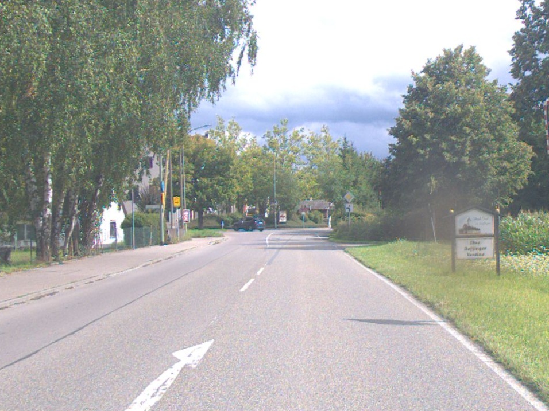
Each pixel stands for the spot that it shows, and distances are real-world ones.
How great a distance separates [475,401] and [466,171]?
41037 millimetres

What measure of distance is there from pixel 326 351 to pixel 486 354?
1.73 meters

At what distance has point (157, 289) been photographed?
1992 centimetres

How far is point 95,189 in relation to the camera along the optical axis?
108 ft

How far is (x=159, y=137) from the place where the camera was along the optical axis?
2967cm

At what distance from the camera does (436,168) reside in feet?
158

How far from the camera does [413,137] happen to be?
47.2 meters

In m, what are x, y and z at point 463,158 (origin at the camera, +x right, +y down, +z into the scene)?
(9.67, -2.30, 46.78)

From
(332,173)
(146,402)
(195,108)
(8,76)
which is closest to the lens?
(146,402)

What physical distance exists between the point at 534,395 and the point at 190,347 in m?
4.17

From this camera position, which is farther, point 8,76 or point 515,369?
point 8,76

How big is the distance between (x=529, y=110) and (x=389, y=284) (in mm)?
40475

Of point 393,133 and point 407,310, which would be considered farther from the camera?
point 393,133

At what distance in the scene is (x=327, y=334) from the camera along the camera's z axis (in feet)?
37.7

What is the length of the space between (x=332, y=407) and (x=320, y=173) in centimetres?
6524

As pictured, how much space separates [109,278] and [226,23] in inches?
522

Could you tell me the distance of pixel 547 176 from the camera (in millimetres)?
65909

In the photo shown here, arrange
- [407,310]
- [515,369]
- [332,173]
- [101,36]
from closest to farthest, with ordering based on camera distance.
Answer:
[515,369]
[407,310]
[101,36]
[332,173]

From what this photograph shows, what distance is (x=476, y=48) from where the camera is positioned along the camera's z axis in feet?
166

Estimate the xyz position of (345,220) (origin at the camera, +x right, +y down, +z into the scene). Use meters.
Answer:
(5.72, 1.15, 73.78)

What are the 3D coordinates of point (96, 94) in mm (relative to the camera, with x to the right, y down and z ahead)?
(-3981, -2375, 21284)

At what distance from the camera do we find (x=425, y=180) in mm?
48036

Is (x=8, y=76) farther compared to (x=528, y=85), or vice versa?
(x=528, y=85)
